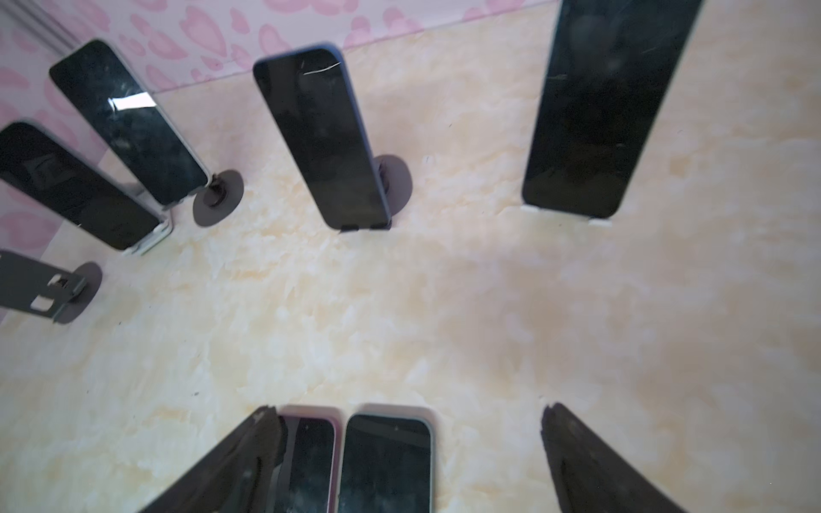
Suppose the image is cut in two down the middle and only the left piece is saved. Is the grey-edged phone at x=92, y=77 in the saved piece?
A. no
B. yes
B.
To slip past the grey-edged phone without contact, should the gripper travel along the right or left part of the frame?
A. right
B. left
A.
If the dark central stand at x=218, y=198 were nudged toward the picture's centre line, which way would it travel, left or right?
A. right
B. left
A.
